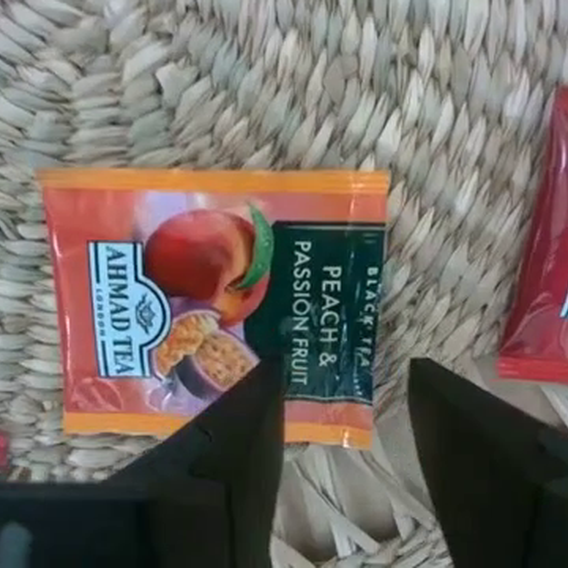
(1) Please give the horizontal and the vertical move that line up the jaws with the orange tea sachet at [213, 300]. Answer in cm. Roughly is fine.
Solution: 3 cm to the left; 1 cm up
